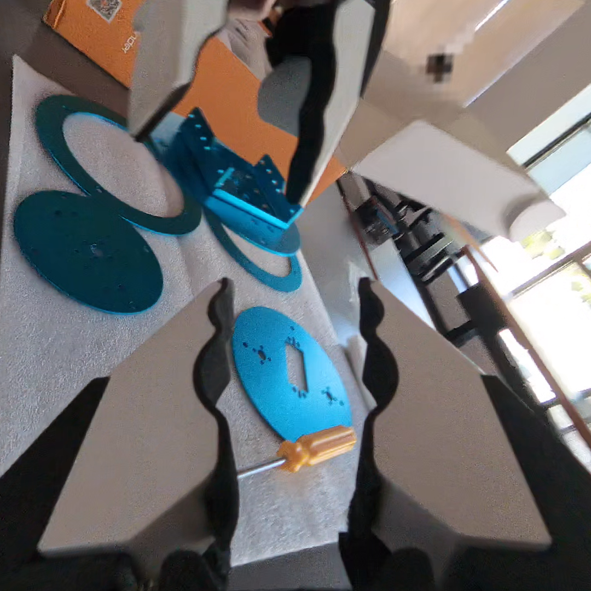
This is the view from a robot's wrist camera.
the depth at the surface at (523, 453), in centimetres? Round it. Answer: 7 centimetres
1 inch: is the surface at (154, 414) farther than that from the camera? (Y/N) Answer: Y
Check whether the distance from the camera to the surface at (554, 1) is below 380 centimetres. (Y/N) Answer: N
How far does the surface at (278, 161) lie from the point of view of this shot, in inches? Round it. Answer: 19 inches
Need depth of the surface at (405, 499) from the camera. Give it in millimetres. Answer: 66 millimetres
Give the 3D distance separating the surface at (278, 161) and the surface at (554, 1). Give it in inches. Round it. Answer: 231 inches
